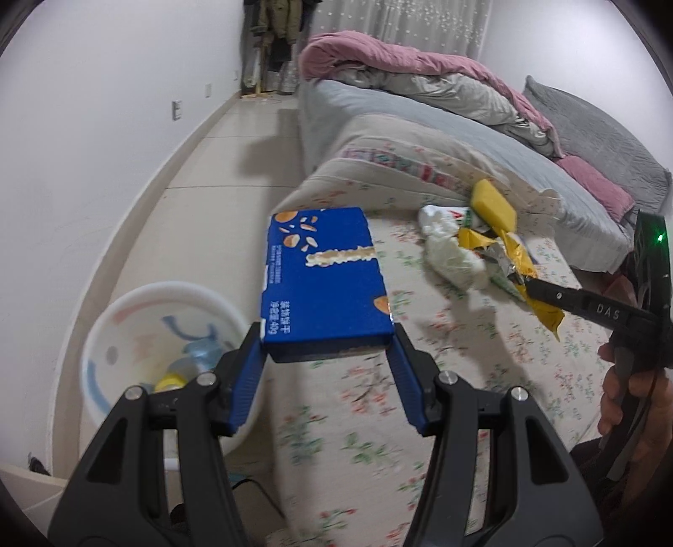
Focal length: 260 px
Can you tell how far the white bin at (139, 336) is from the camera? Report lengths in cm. About 24.2 centimeters
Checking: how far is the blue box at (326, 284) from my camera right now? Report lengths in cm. About 11.5 centimeters
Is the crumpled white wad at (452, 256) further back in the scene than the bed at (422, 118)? No
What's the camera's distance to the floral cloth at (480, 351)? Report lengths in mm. About 225 millimeters
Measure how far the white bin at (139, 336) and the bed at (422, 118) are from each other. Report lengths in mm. About 507 millimeters
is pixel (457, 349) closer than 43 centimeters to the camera Yes
